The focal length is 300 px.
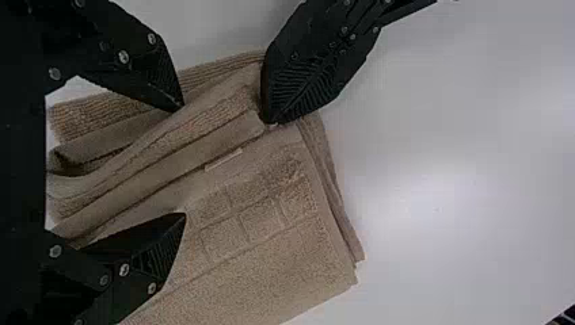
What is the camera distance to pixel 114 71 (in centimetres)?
13.6

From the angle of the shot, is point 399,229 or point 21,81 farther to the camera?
point 399,229

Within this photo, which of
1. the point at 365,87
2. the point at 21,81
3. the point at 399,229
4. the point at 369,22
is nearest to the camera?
the point at 21,81

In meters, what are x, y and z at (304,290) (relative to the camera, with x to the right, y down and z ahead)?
(0.010, 0.106, 0.241)

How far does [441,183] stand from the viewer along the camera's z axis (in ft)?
0.986

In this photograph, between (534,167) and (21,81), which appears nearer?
(21,81)

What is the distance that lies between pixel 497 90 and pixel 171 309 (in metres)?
0.353

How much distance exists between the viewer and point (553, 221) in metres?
0.371

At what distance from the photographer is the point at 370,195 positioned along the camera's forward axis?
0.278 m

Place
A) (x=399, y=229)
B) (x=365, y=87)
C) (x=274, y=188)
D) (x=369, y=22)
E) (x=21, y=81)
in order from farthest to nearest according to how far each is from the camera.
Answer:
(x=399, y=229) > (x=365, y=87) > (x=274, y=188) > (x=369, y=22) > (x=21, y=81)

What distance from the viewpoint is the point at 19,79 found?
92 millimetres

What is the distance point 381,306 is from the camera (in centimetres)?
31.9

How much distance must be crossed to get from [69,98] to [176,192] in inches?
3.79

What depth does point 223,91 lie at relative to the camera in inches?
7.82

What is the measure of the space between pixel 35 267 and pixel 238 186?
127mm

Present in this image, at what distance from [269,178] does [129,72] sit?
0.113 metres

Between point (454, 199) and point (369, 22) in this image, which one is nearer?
point (369, 22)

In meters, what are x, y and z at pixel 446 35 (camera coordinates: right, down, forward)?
(0.138, -0.112, 0.260)

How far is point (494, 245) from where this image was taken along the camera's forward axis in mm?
349

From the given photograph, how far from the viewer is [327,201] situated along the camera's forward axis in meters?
0.239

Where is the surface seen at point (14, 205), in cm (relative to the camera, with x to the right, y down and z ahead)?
(-8.7, 1.4, 9.2)

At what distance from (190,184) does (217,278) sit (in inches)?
2.97

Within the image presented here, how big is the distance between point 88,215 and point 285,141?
0.459 ft
